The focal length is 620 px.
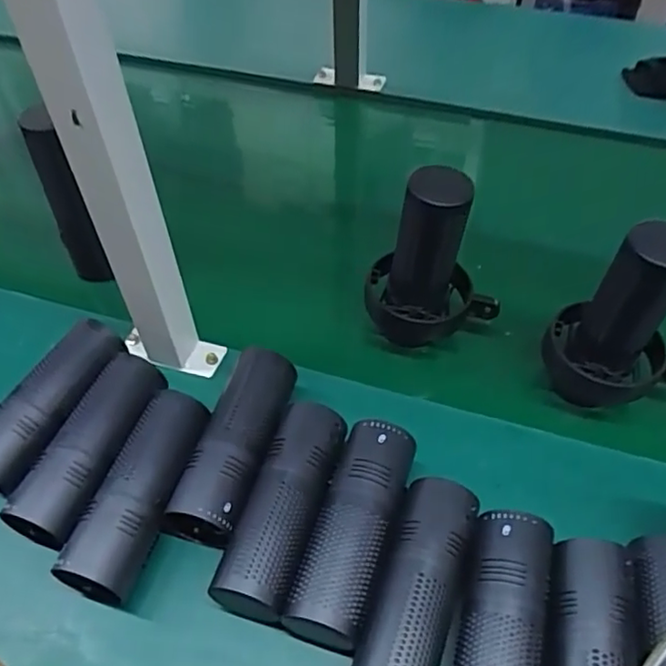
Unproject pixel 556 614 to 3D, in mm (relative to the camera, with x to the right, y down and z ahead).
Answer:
(146, 185, 381)

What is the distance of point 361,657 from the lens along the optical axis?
1.187ft

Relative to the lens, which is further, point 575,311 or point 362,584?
point 575,311

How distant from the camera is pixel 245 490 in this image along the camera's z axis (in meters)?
0.445

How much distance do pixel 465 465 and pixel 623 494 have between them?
0.426 ft

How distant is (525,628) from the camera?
14.46 inches

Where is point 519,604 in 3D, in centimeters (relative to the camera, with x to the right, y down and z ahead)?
(12.0, 17.5, 37.6)

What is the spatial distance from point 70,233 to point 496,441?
46.7cm

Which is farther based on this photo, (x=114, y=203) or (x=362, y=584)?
(x=114, y=203)

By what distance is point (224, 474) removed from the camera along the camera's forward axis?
45.1cm

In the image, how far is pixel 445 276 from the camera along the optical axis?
57.0cm

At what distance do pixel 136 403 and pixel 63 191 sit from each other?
0.238 m

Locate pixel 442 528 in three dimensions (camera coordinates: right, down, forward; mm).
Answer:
(77, 138, 417)

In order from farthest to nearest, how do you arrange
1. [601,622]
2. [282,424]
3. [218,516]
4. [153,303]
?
[153,303] > [282,424] > [218,516] > [601,622]

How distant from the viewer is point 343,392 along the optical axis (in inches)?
21.80

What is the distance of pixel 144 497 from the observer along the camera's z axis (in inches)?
17.38

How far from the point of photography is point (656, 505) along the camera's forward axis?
491 millimetres

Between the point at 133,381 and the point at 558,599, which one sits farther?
the point at 133,381

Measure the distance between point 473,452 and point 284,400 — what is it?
0.170m

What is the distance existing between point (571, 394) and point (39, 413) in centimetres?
46.3

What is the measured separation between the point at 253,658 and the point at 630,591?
0.853 ft

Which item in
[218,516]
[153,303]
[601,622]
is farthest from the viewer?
[153,303]

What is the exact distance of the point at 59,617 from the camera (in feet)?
1.416
